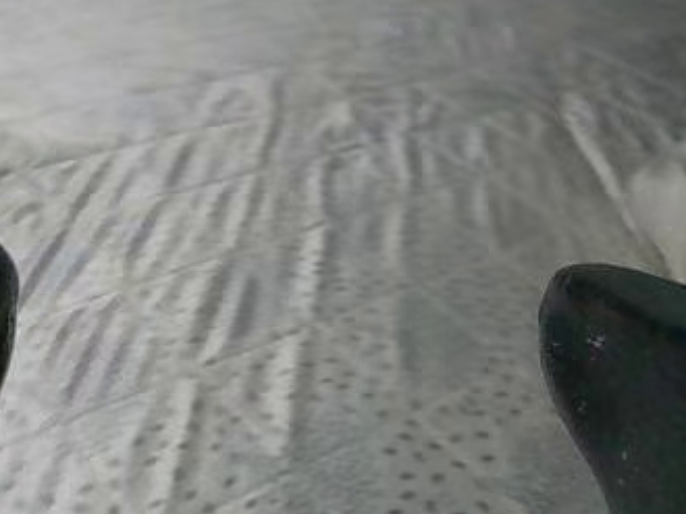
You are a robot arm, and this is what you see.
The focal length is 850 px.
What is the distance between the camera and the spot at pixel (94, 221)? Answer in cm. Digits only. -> 67.4
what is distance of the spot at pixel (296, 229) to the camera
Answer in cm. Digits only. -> 70.7
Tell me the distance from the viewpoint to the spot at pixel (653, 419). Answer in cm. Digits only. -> 8.6
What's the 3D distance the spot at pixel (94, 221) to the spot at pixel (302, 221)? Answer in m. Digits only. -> 0.173
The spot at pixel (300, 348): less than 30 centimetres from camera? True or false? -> false
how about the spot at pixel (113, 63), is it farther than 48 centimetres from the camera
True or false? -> true
